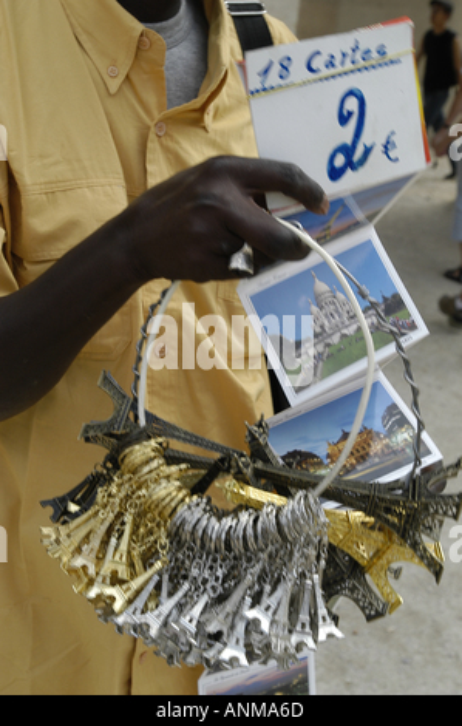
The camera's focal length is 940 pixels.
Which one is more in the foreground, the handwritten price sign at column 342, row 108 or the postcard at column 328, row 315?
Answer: The handwritten price sign
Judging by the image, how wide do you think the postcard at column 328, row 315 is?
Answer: 5.3 inches
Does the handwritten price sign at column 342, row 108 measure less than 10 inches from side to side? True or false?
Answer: True
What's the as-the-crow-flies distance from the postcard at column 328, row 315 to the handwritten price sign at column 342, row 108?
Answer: 7.6 inches
